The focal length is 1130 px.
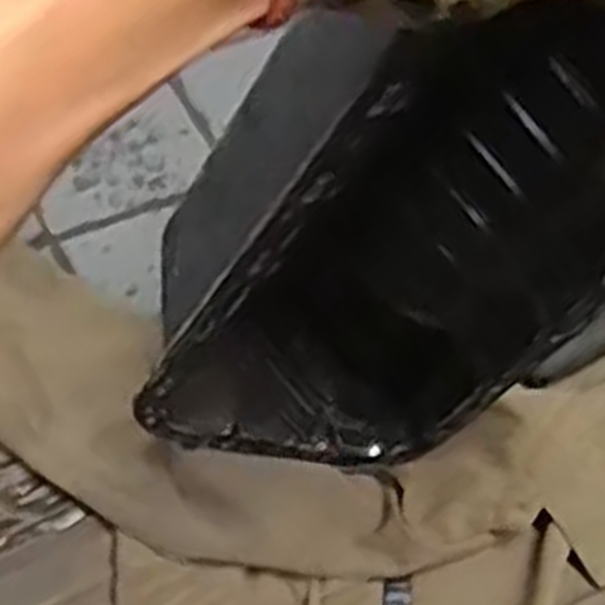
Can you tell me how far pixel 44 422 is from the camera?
30.64 inches

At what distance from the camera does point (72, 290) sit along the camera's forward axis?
84.3cm

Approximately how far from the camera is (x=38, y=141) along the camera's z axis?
1.124 ft

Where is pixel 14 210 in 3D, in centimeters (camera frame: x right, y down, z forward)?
(-8.5, -2.6, 34.6)

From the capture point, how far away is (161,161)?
3.157ft

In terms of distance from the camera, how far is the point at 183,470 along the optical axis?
0.704m

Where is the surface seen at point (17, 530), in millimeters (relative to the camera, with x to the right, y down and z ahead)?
(-183, 147, 719)

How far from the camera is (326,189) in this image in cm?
50.8

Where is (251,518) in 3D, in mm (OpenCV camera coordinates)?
(-32, 136, 701)

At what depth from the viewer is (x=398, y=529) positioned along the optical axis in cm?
69.9

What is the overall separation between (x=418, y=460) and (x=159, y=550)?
0.182 m

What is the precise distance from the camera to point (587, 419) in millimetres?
755

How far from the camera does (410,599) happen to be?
2.281 feet
